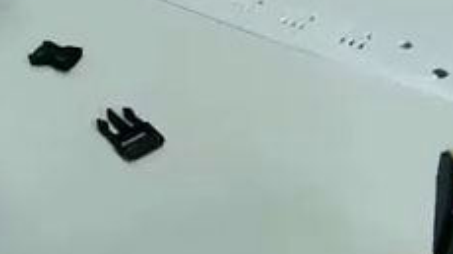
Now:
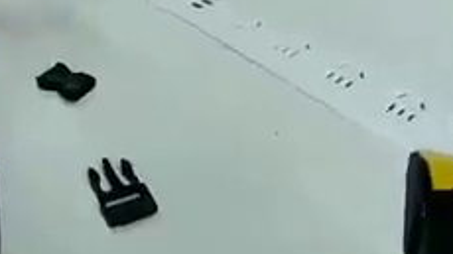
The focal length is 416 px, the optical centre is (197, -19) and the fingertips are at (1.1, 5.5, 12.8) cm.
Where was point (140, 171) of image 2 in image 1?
[140, 114]
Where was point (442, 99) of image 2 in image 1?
[386, 30]
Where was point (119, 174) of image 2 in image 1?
[124, 119]
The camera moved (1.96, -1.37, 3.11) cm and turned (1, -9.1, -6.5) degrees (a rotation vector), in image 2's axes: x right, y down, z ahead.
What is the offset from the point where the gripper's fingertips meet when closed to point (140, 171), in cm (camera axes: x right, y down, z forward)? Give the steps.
Match in image 1: (140, 114)
Lens distortion: too large to triangulate
Estimated depth ≈ 15.9 cm
Right of the camera ≈ -2.4 cm
Down from the camera ≈ 8.0 cm
Offset = (right, down, depth) - fingertips = (-2.4, 8.0, 15.9) - (1.1, 5.5, 12.8) = (-3.5, 2.5, 3.1) cm
Between the fingers? no
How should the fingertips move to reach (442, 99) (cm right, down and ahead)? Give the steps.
Match in image 1: (386, 30)
Lens distortion: too large to triangulate
Estimated depth ≈ 20.2 cm
Right of the camera ≈ 14.1 cm
Down from the camera ≈ 6.8 cm
Offset = (right, down, depth) - fingertips = (14.1, 6.8, 20.2) - (1.1, 5.5, 12.8) = (13.0, 1.3, 7.4) cm
Between the fingers? no
